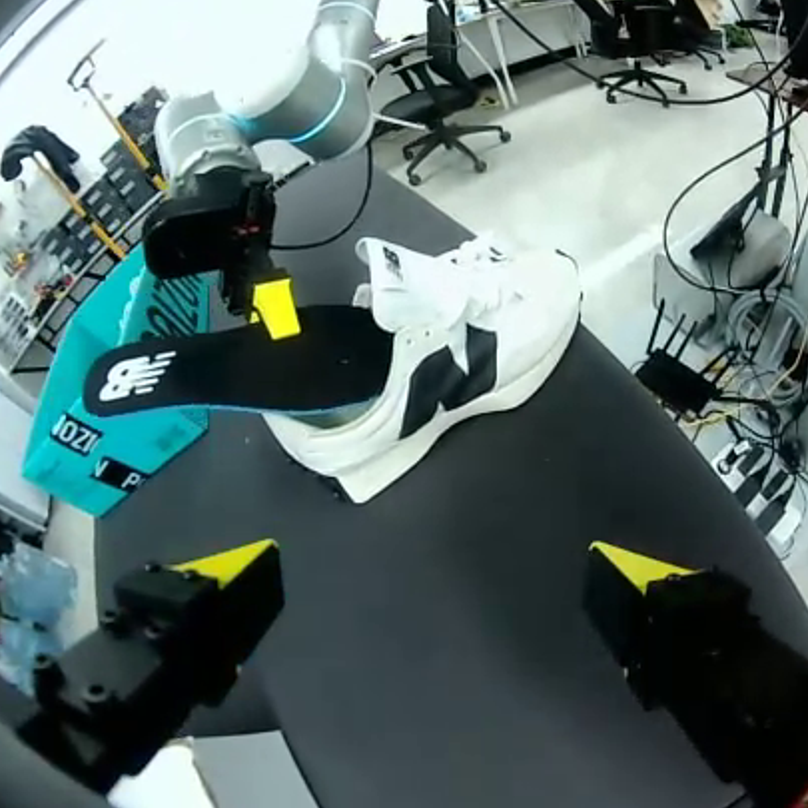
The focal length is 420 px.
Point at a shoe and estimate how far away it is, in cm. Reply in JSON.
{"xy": [481, 318], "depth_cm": 31.6}
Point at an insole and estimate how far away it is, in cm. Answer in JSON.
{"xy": [330, 368], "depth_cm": 27.4}
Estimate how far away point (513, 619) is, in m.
0.260
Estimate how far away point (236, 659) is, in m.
0.074
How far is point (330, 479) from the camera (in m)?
0.365
